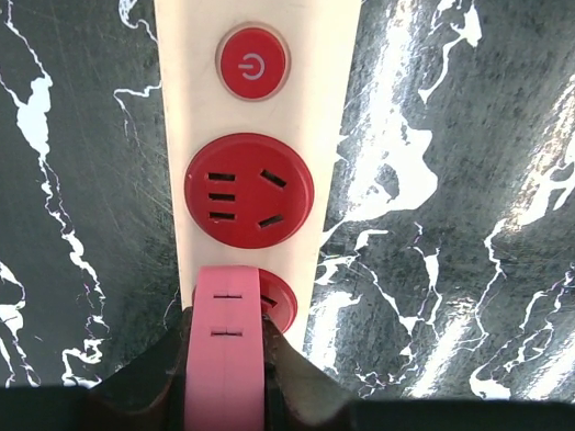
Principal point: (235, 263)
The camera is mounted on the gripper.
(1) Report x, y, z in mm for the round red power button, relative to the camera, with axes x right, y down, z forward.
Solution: (4, -47, 97)
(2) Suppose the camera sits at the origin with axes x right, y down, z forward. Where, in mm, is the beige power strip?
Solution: (18, -53, 94)
